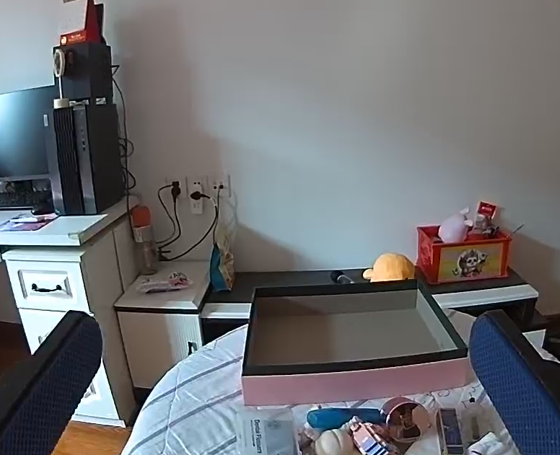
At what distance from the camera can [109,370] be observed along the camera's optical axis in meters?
1.330

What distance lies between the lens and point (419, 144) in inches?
63.38

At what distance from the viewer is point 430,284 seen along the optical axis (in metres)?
1.527

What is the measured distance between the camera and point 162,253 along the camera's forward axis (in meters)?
1.718

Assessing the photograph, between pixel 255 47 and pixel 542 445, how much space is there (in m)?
1.629

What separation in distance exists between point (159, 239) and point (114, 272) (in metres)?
0.310

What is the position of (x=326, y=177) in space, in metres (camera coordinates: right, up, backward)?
(0.174, 0.185, -1.651)

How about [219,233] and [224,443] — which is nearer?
[224,443]

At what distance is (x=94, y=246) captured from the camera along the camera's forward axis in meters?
1.282

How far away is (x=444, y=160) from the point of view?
1.621m

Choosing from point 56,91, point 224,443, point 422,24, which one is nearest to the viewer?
point 224,443

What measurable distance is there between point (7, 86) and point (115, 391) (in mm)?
1323

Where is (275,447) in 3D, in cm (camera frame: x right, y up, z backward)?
(-0.5, -21.0, -38.7)

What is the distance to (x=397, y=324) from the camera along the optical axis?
68.1 centimetres

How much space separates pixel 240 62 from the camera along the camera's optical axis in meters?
1.551

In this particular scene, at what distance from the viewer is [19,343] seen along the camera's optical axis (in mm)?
1833

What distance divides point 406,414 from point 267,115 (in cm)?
134.0

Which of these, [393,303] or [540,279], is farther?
[540,279]

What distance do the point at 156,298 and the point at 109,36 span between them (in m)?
1.017

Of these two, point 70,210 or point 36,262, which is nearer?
point 36,262

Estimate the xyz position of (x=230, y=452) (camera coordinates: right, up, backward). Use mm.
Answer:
(-52, -241, -430)

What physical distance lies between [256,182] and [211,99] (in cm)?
35.7

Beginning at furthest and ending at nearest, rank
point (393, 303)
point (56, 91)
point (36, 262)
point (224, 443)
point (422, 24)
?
point (422, 24), point (56, 91), point (36, 262), point (393, 303), point (224, 443)
